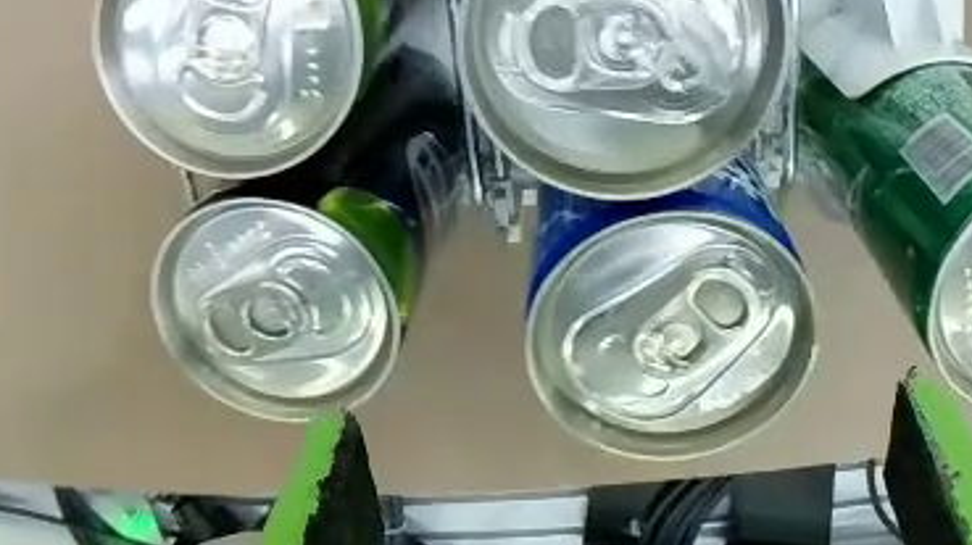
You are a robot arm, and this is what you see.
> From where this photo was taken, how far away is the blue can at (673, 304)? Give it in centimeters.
15.9 cm
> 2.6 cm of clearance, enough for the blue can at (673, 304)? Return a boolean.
False
